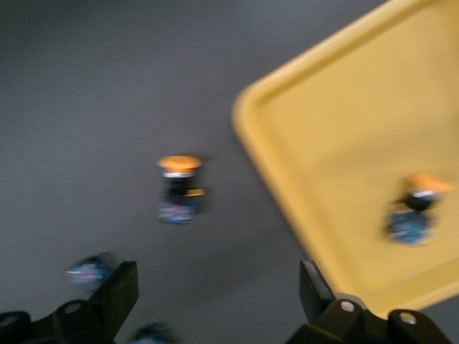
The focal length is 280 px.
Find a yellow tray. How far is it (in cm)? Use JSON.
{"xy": [344, 129], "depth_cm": 31.4}
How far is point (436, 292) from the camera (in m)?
0.335
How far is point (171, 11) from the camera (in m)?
0.297
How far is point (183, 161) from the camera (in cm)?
31.7
